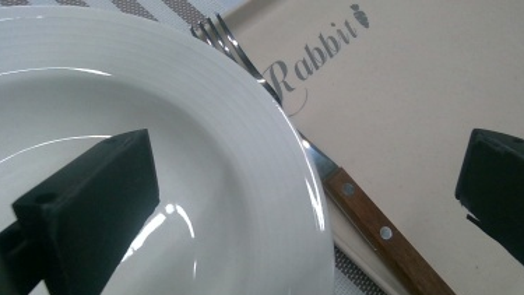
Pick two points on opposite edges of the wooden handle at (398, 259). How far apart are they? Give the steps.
Actual size ~ 1.4 cm
Endpoints: (390, 267), (412, 248)
Size in pixels = sqrt((412 - 390)**2 + (267 - 248)**2) = 29 px
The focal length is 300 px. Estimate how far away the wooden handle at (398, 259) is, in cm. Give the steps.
Depth = focal length * actual size / size in pixels = 300 * 1.4 / 29 = 14.5 cm
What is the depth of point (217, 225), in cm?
13.4
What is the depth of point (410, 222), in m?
0.158
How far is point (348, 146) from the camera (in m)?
0.168
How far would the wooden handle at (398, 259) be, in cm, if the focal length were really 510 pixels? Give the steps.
Depth = focal length * actual size / size in pixels = 510 * 1.4 / 29 = 24.6 cm
